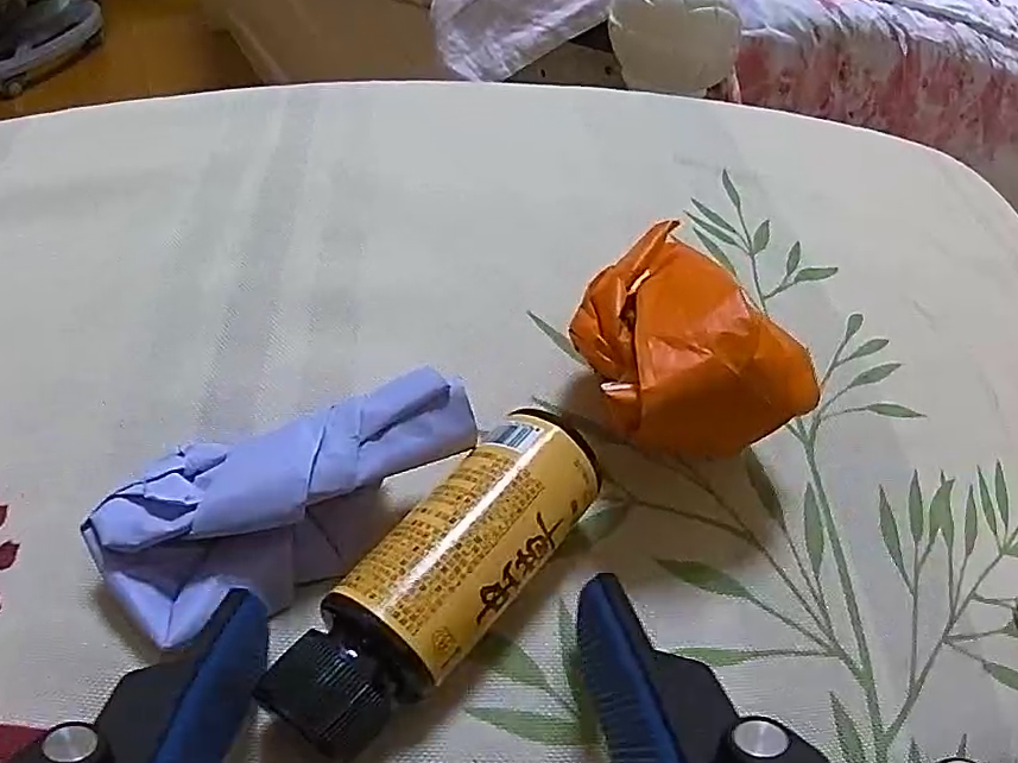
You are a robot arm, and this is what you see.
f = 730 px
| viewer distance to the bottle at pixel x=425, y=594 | 10.8 cm |
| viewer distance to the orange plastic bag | 11.8 cm |
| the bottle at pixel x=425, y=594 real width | 2.2 cm |
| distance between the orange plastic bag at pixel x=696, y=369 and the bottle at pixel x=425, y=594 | 5.9 cm |
